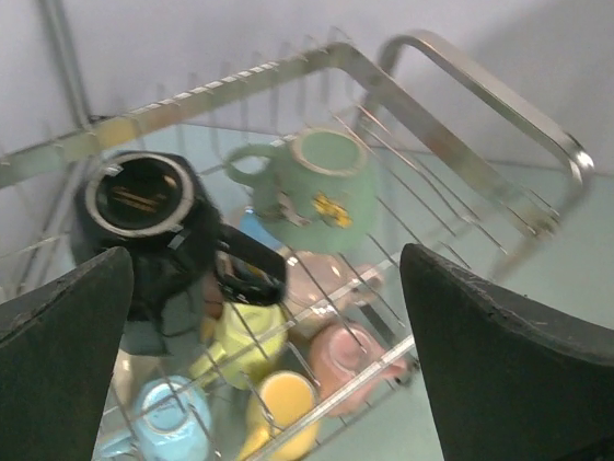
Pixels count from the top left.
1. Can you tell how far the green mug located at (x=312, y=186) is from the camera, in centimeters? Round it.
30 centimeters from the camera.
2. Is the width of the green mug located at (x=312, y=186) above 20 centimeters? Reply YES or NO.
NO
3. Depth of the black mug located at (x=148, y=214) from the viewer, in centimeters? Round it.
I'd estimate 21 centimeters.
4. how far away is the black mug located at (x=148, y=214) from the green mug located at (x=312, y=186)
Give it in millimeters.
That's roughly 124 millimeters.
